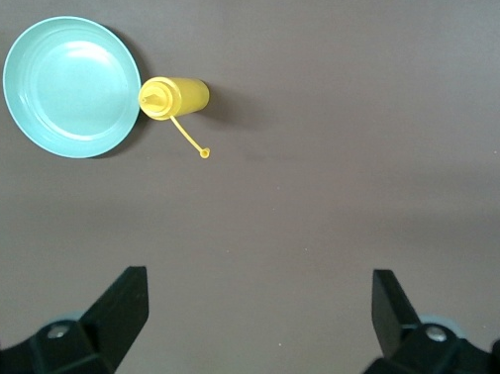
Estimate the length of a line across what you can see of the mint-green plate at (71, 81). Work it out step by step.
True size ≈ 19.8 cm
Edges: (71, 17), (71, 156)
Size in the image = 156 − 17 = 139 px
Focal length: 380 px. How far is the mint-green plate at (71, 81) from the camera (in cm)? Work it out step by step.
Depth = focal length × true size / size in the image = 380 × 19.8 / 139 = 54.1 cm
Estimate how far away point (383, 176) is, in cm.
56.6
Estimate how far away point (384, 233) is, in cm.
58.0
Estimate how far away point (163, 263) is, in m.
0.601
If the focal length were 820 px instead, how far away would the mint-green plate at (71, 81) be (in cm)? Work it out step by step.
Depth = focal length × true size / size in the image = 820 × 19.8 / 139 = 116.8 cm
